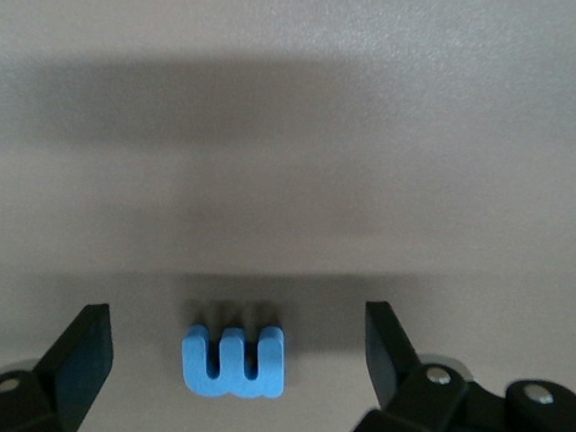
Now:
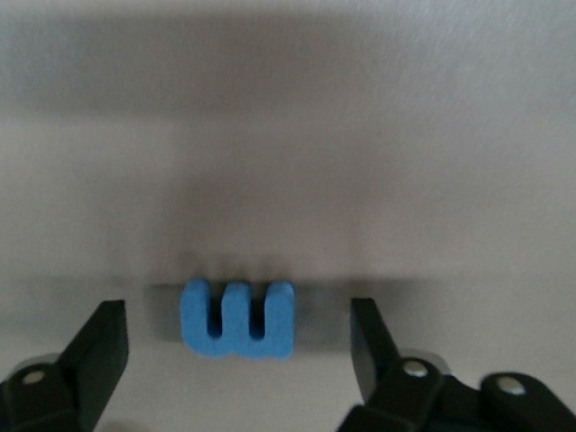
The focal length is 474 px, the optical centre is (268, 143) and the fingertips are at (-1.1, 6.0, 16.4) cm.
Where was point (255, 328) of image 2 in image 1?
[249, 368]
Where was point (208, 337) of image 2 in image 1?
[206, 377]
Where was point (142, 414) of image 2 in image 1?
out of view
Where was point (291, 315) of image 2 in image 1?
[281, 356]
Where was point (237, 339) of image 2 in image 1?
[232, 379]
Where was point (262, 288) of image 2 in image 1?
[256, 333]
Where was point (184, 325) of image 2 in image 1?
[186, 365]
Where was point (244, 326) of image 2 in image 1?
[239, 366]
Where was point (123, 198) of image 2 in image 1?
[129, 223]
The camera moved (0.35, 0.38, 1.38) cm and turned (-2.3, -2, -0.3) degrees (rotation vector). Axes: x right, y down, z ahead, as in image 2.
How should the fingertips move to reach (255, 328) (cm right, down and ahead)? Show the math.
In image 1: (249, 368)
Lens distortion: too large to triangulate
Depth by eye: about 15.3 cm
Right of the camera = (x - centre x) * depth / focal length = (255 - 268) * 15.3 / 474 = -0.4 cm
Down from the camera = (y - centre y) * depth / focal length = (328 - 143) * 15.3 / 474 = 6.0 cm
Offset = (right, down, depth) - fingertips = (-0.4, 6.0, 15.3) - (-1.1, 6.0, 16.4) = (0.7, 0.0, -1.1) cm
If I closed now, would that point be between the fingertips? yes
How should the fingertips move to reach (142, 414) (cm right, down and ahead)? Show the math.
In image 1: out of view, so can't triangulate
Depth by eye: about 16.9 cm
Right of the camera: about -4.6 cm
Down from the camera: about 9.8 cm
Offset = (right, down, depth) - fingertips = (-4.6, 9.8, 16.9) - (-1.1, 6.0, 16.4) = (-3.5, 3.8, 0.5) cm
If I closed now, would that point be between the fingertips? no
